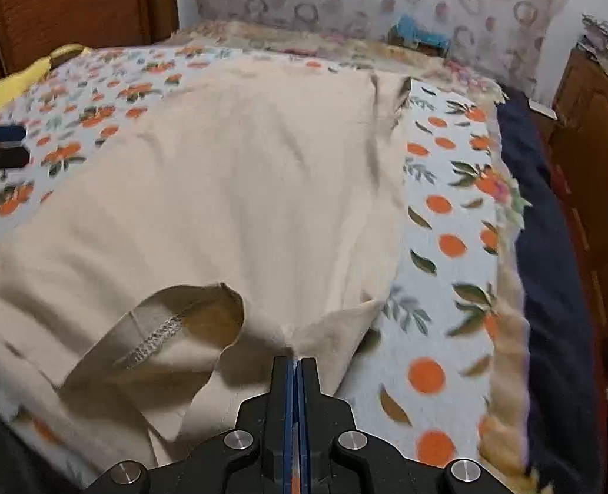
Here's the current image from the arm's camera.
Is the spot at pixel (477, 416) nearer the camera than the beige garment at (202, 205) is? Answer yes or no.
Yes
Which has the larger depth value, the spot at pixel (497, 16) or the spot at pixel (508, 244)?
spot at pixel (497, 16)
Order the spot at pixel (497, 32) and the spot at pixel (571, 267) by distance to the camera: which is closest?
spot at pixel (571, 267)
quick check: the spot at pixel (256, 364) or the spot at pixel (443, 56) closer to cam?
spot at pixel (256, 364)
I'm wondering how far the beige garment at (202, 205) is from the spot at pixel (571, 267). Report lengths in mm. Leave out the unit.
734
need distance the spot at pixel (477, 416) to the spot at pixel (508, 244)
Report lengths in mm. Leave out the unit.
571
